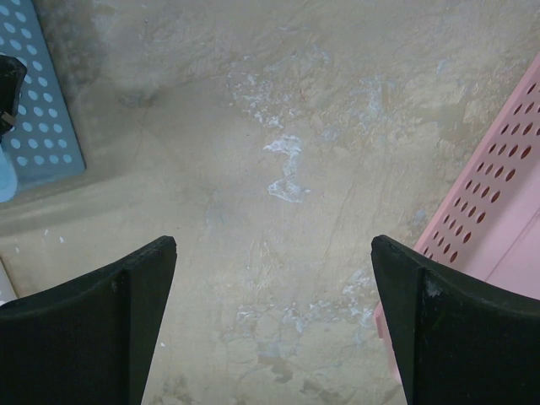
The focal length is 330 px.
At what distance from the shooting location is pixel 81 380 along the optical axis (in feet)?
0.256

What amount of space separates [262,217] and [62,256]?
0.248 metres

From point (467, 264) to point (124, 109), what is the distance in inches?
12.50

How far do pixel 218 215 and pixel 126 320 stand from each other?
8.58 inches

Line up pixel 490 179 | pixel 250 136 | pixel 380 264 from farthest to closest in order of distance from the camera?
1. pixel 250 136
2. pixel 490 179
3. pixel 380 264

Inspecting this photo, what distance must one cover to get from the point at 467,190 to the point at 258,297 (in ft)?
0.672

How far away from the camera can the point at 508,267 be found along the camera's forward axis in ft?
0.614

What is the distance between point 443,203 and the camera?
264 mm

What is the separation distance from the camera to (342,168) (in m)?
0.279

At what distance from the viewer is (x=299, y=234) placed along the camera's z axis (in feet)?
0.987

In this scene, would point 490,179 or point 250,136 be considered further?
point 250,136

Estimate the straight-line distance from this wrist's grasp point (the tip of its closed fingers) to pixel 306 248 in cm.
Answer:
15.6

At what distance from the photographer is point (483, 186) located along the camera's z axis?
0.731ft

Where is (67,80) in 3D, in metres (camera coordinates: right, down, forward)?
(-0.209, -0.127, 0.330)

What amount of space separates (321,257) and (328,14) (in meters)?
0.202

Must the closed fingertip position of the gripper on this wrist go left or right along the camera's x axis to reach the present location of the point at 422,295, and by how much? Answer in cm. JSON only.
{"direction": "right", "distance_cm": 4.5}

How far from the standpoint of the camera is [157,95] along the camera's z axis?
0.309 meters

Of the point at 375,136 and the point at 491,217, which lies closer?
the point at 491,217

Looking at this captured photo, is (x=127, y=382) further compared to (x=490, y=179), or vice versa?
(x=490, y=179)

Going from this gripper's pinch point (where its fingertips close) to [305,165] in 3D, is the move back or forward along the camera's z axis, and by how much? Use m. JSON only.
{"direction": "forward", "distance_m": 0.137}

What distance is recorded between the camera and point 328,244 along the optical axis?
29.6 cm

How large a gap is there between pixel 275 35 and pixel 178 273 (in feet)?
0.798

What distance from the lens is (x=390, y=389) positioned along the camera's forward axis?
0.309 meters

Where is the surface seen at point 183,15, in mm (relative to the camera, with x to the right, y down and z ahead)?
(-81, -168, 287)

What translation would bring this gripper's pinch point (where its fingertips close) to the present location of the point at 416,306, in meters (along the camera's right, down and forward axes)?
(0.045, 0.015, -0.047)

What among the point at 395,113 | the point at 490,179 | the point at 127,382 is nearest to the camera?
the point at 127,382

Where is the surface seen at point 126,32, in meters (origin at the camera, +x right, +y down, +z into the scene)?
(-0.139, -0.162, 0.304)
